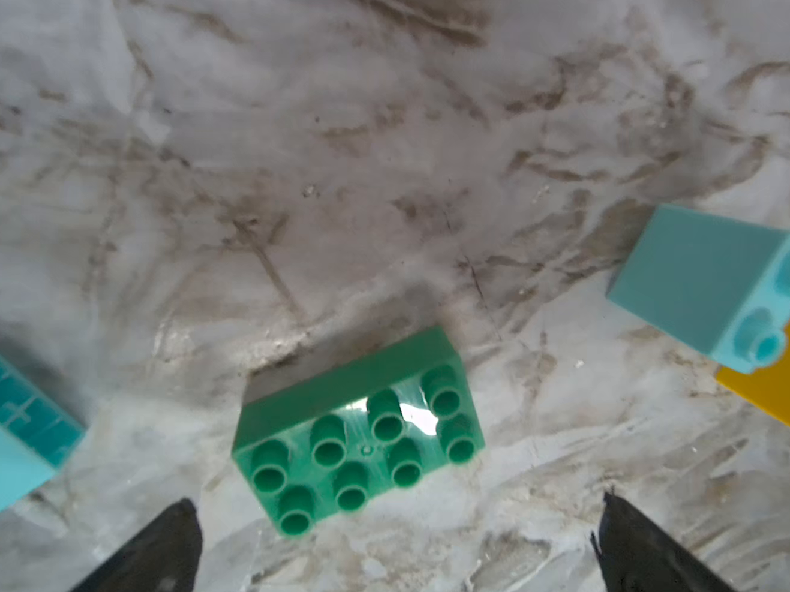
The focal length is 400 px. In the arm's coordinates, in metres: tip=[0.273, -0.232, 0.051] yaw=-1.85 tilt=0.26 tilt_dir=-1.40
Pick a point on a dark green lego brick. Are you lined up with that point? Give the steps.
Dark green lego brick: at (342, 438)
Going straight down, the gripper lands at: (382, 458)
Error right in the image ≈ -0.011 m
Error up in the image ≈ 0.009 m
Image right, in the arm's axes = (cos(yaw), sin(yaw)) = (cos(-1.85), sin(-1.85)) = (-0.276, -0.961)
Image up, in the arm's axes = (-sin(yaw), cos(yaw)) = (0.961, -0.276)
Move = error right · image right + error up · image up = -0.011 · (-0.276, -0.961) + 0.009 · (0.961, -0.276) = (0.012, 0.008) m
New position = tip + move = (0.273, -0.232) + (0.012, 0.008) = (0.285, -0.224) m
Distance to move = √(0.012² + 0.008²) = 0.014 m
Lined up (within 0.02 m)? 0.014 < 0.02, so yes
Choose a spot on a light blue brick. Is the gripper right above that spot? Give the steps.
Light blue brick: at (718, 278)
Going straight down, the gripper lands at: (382, 458)
Error right in the image ≈ 0.088 m
Error up in the image ≈ 0.046 m
Image right, in the arm's axes = (cos(yaw), sin(yaw)) = (cos(-1.85), sin(-1.85)) = (-0.276, -0.961)
Image up, in the arm's axes = (-sin(yaw), cos(yaw)) = (0.961, -0.276)
Move = error right · image right + error up · image up = 0.088 · (-0.276, -0.961) + 0.046 · (0.961, -0.276) = (0.020, -0.097) m
New position = tip + move = (0.273, -0.232) + (0.020, -0.097) = (0.293, -0.329) m
Distance to move = √(0.020² + (-0.097)²) = 0.099 m
Lined up (within 0.02 m)? 0.099 ≥ 0.02, so no
